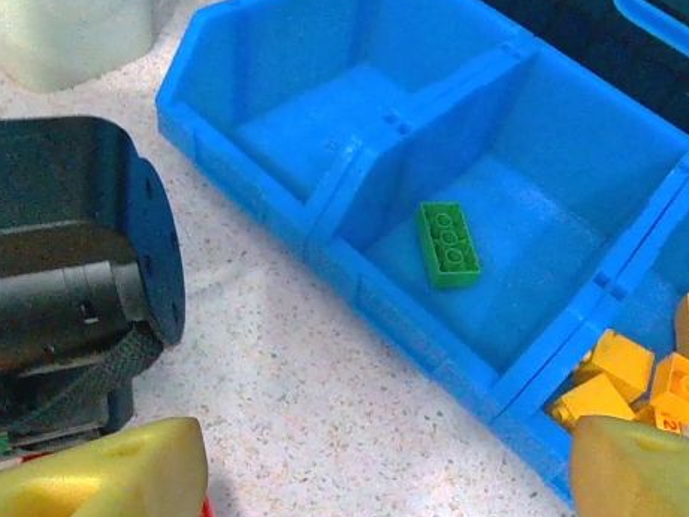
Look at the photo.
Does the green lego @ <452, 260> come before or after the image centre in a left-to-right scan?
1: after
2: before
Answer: 1: after
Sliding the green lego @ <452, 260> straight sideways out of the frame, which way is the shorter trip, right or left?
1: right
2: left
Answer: 1: right
